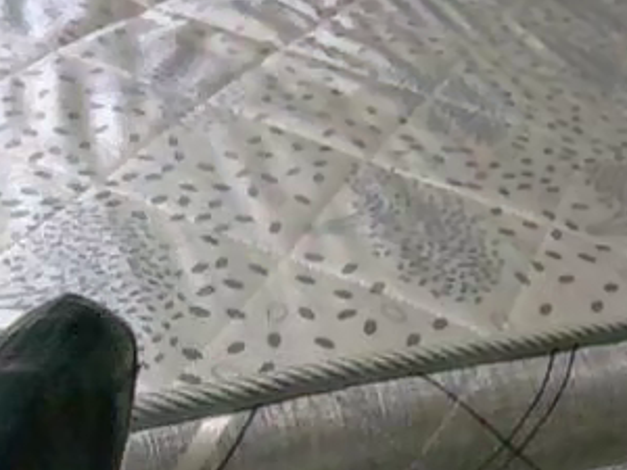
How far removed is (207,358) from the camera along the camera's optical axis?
0.32 meters

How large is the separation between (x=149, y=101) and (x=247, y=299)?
16.8cm

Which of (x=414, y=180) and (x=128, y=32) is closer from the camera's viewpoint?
(x=414, y=180)

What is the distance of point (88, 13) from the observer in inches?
21.80

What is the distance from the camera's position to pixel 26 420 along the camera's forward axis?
0.227ft

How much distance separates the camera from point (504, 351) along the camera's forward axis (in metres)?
0.35

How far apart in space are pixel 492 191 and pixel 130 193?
0.615 feet

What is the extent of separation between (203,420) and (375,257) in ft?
0.41

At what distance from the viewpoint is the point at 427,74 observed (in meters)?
0.56

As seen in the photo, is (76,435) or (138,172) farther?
(138,172)

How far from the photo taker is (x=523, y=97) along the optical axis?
557 millimetres

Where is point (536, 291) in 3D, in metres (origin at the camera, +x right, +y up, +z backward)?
(0.103, -0.026, -0.387)

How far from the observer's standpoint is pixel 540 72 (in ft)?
1.95

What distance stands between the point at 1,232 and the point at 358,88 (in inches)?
9.55

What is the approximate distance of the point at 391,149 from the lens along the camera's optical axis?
1.547 ft

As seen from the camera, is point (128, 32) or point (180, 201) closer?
point (180, 201)

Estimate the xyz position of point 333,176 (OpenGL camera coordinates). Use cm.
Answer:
(1.1, 2.9, -44.0)

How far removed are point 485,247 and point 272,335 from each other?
127mm

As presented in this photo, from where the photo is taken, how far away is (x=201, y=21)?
0.57m

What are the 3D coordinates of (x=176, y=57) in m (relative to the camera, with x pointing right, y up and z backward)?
(-0.081, 0.106, -0.524)

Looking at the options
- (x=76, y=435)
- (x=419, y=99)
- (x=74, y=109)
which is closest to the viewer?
(x=76, y=435)

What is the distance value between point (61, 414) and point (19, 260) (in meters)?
0.29

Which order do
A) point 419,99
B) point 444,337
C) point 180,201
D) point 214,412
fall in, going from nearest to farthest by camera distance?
point 214,412, point 444,337, point 180,201, point 419,99
